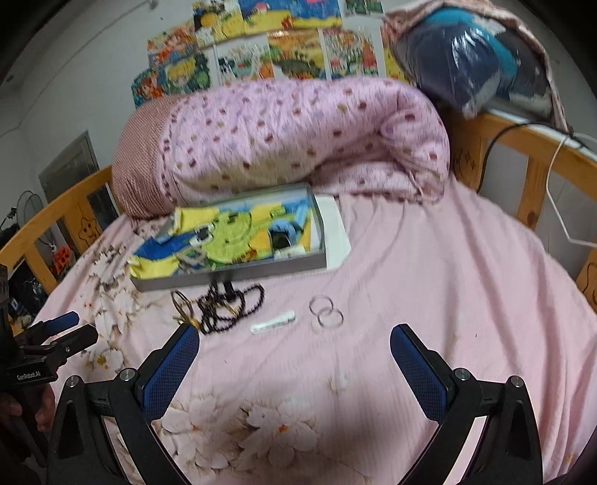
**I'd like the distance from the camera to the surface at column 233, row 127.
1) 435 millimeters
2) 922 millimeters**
1)

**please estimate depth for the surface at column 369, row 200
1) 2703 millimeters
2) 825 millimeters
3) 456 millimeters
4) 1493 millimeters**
3)

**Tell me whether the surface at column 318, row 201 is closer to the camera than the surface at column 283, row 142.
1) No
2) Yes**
1)

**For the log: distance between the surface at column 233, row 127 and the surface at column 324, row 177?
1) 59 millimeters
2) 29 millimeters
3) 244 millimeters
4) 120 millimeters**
3)

